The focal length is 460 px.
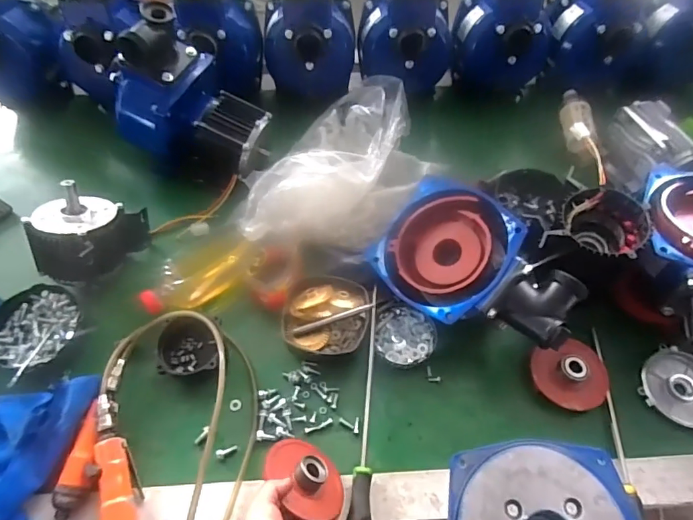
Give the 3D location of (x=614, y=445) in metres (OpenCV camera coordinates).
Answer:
(0.389, 0.270, 0.675)

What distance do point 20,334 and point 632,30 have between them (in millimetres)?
1310

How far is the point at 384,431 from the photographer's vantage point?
68.1cm

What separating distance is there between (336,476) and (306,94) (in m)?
0.781

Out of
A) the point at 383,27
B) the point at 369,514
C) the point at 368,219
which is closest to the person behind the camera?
the point at 369,514

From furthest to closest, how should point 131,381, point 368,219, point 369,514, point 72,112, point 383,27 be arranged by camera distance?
point 72,112, point 383,27, point 368,219, point 131,381, point 369,514

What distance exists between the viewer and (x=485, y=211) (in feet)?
2.388

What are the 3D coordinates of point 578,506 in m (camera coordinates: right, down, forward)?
(0.250, 0.267, 0.502)

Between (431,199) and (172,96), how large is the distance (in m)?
0.478

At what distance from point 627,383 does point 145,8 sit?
0.965 meters

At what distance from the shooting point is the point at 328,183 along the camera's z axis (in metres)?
0.799

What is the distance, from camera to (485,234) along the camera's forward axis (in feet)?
2.340

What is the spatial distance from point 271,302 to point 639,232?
0.590 metres

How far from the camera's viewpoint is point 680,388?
0.731 meters

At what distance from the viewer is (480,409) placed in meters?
0.717

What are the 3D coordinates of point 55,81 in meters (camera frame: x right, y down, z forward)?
(-0.641, -0.393, 1.024)

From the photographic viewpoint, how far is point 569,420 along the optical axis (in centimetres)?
69.9

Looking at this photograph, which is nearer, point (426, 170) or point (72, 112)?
point (426, 170)

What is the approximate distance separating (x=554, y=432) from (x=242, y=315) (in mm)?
518

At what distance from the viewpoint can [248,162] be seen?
34.30 inches

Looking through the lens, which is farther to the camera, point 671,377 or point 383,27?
point 383,27

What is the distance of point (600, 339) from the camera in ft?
2.519

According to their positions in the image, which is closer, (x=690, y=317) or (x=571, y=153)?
(x=690, y=317)
